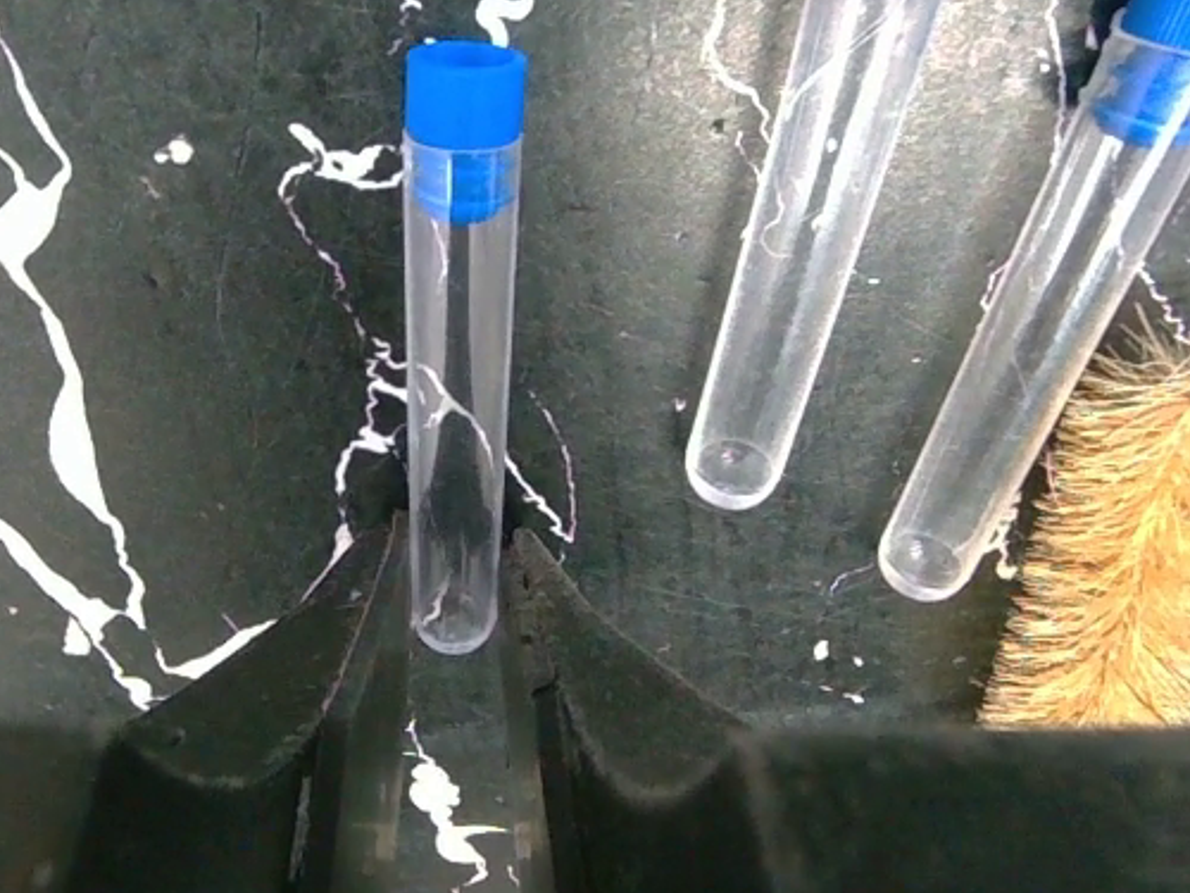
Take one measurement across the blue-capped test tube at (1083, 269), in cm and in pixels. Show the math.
Real size ~ 1.3 cm
Edge pixels: (1021, 235), (1125, 292)
Size in the image = sqrt((1125 - 1021)**2 + (292 - 235)**2) = 119 px
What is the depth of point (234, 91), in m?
0.12
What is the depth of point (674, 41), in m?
0.11
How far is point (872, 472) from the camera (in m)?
0.14
